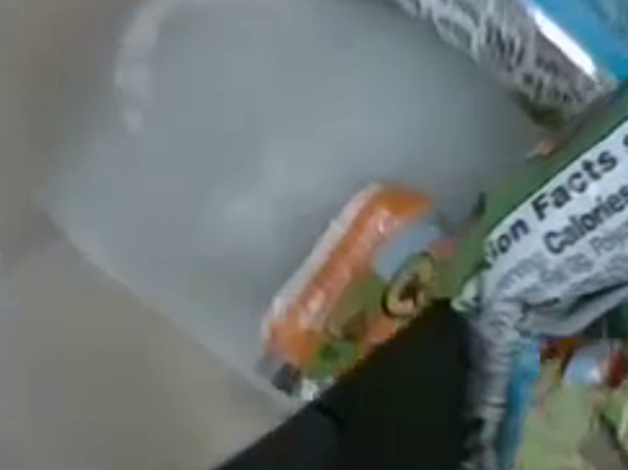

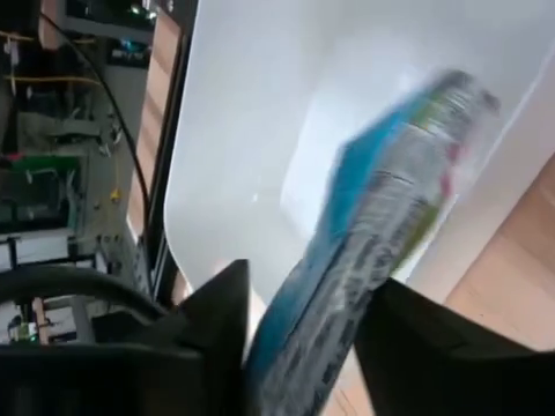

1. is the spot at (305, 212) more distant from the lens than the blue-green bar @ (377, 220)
yes
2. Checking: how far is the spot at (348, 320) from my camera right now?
8 cm
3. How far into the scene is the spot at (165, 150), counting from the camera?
38 cm
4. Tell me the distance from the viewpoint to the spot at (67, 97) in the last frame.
322 cm
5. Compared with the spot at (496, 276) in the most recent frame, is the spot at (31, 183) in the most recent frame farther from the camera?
yes
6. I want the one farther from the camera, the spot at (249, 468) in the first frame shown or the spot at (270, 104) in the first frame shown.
the spot at (270, 104) in the first frame shown
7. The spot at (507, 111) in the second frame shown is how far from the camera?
14 cm
